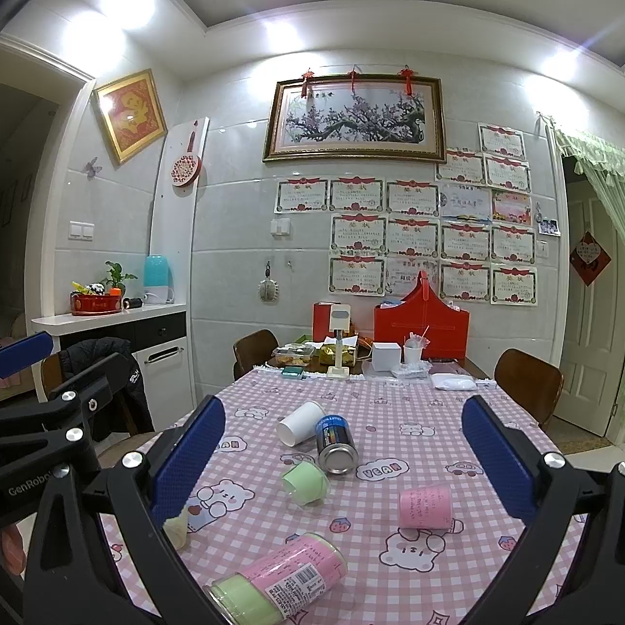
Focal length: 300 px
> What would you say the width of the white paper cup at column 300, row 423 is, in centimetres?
6.0 centimetres
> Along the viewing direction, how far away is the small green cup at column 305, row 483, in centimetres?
36.3 centimetres
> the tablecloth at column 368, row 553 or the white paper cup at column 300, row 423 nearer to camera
the tablecloth
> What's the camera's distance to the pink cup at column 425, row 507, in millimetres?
301 millimetres
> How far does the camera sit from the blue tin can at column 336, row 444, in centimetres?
43.9 centimetres
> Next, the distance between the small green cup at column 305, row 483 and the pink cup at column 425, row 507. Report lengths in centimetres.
16.6 centimetres
